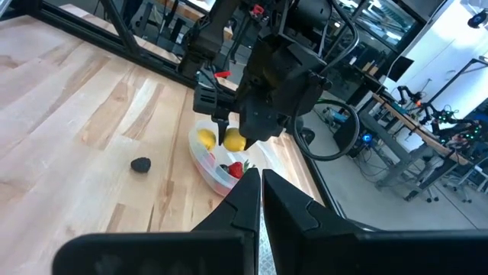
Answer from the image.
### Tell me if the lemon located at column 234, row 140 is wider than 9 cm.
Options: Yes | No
No

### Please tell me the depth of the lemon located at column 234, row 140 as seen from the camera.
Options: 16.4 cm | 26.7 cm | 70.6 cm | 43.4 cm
43.4 cm

